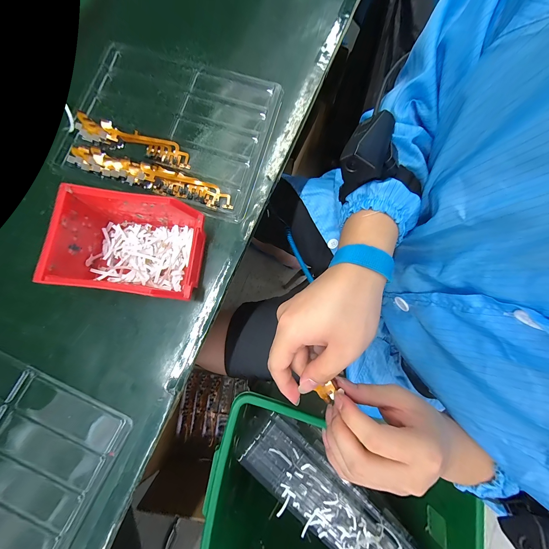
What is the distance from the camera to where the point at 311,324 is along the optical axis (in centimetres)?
18.3

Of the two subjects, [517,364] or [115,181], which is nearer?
[517,364]

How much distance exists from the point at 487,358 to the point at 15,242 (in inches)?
21.38

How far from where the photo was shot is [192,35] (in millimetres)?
391

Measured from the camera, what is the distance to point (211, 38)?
390 mm

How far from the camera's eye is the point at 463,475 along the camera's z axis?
231mm

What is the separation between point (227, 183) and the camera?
334 mm

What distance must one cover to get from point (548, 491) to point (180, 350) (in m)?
0.35

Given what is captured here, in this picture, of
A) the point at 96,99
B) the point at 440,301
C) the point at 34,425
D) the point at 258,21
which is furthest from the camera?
the point at 258,21

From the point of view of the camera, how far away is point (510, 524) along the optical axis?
0.686ft

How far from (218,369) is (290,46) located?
0.58 m

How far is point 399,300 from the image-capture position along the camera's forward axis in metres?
0.28

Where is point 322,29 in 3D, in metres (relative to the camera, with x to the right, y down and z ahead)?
(0.077, -0.395, 0.392)

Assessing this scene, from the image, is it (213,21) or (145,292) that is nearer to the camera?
(145,292)

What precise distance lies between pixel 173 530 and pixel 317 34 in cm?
156.8

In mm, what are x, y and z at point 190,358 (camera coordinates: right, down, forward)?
(-102, 101, 295)

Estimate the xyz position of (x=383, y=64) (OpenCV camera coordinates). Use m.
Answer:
(0.330, -0.639, 0.739)

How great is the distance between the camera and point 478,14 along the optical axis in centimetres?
17.2

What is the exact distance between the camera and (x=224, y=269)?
12.55 inches

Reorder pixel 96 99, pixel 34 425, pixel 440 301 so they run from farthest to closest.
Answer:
1. pixel 96 99
2. pixel 34 425
3. pixel 440 301

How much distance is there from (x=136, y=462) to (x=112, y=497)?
43 millimetres

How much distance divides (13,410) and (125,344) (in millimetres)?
138

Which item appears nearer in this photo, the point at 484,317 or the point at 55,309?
the point at 484,317
